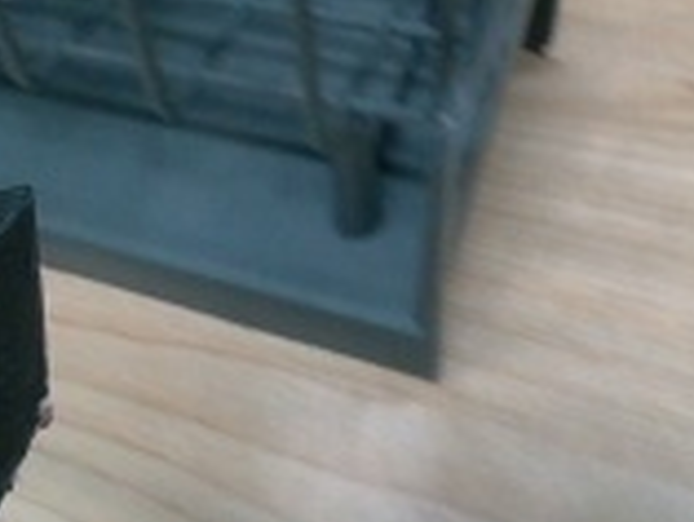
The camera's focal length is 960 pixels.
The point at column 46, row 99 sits 19.5cm from the camera.
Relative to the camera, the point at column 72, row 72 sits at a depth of 19.4cm.
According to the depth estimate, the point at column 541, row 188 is 20.2cm from the camera.
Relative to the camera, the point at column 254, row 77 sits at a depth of 18.6cm.
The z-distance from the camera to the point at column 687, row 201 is 19.7cm.
